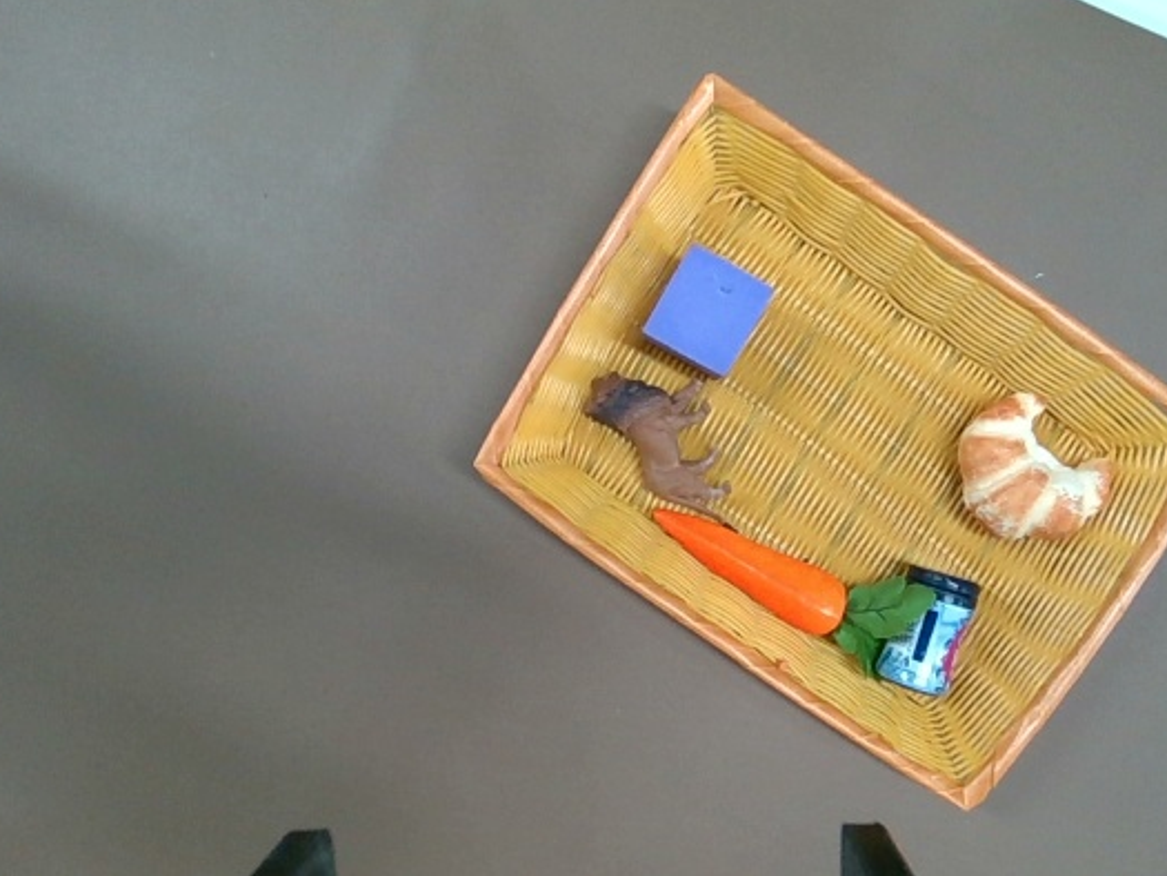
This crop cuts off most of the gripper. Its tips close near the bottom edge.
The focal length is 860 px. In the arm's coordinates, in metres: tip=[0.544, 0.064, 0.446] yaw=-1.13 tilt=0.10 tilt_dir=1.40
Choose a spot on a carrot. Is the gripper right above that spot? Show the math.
Carrot: pixel (799, 590)
Spot straight below the gripper: (673, 580)
Offset right in the picture ~ 0.082 m
Offset up in the picture ~ -0.009 m
Picture right, in the arm's axes = (cos(yaw), sin(yaw)) = (cos(-1.13), sin(-1.13)) = (0.427, -0.904)
Picture up, in the arm's axes = (-sin(yaw), cos(yaw)) = (0.904, 0.427)
Move = offset right * picture right + offset up * picture up = 0.082 * (0.427, -0.904) + (-0.009) * (0.904, 0.427) = (0.027, -0.078) m
Target = tip + move = (0.544, 0.064) + (0.027, -0.078) = (0.571, -0.014) m
Length of the move = sqrt(0.027**2 + (-0.078)**2) = 0.083 m
Lined up (within 0.02 m)? 0.083 >= 0.02, so no
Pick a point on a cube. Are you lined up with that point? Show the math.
Cube: pixel (703, 321)
Spot straight below the gripper: (673, 580)
Offset right in the picture ~ 0.021 m
Offset up in the picture ~ 0.162 m
Picture right, in the arm's axes = (cos(yaw), sin(yaw)) = (cos(-1.13), sin(-1.13)) = (0.427, -0.904)
Picture up, in the arm's axes = (-sin(yaw), cos(yaw)) = (0.904, 0.427)
Move = offset right * picture right + offset up * picture up = 0.021 * (0.427, -0.904) + 0.162 * (0.904, 0.427) = (0.155, 0.050) m
Target = tip + move = (0.544, 0.064) + (0.155, 0.050) = (0.699, 0.114) m
Length of the move = sqrt(0.155**2 + 0.050**2) = 0.163 m
Lined up (within 0.02 m)? 0.163 >= 0.02, so no
